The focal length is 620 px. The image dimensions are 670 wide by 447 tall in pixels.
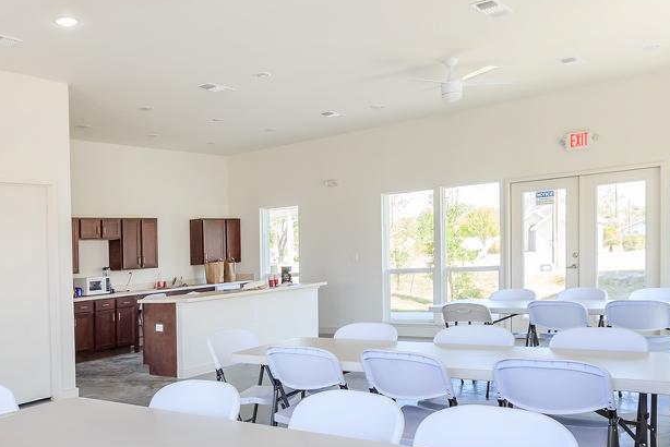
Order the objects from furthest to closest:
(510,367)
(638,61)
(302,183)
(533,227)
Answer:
(302,183) → (533,227) → (638,61) → (510,367)

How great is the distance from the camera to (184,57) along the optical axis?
595 centimetres

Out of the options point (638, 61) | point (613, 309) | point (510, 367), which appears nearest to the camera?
point (510, 367)

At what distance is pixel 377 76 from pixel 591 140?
298 cm

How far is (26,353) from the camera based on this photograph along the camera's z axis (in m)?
5.98

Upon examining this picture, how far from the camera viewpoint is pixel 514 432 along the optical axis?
1.90 meters

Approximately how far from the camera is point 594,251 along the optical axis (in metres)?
7.97

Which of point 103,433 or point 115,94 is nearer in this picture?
point 103,433

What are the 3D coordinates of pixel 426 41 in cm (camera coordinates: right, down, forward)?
(84, -164, 587)

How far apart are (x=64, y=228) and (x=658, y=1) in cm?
574

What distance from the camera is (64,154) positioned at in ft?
20.7

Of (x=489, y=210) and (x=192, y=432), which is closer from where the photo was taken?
(x=192, y=432)

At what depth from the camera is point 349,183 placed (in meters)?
10.2

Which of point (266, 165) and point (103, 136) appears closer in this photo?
point (103, 136)

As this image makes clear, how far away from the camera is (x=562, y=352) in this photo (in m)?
3.31

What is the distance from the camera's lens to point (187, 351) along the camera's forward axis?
7.09 m

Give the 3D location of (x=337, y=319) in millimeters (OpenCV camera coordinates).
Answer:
(42, 1648, 10285)

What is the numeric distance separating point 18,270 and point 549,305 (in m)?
4.99

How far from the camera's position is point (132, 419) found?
94.5 inches

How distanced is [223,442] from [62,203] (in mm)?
4880

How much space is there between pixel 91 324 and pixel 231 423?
23.7 ft

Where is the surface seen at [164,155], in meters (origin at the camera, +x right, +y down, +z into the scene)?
(-2.91, -1.12, 10.71)

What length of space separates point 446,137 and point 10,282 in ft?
19.8
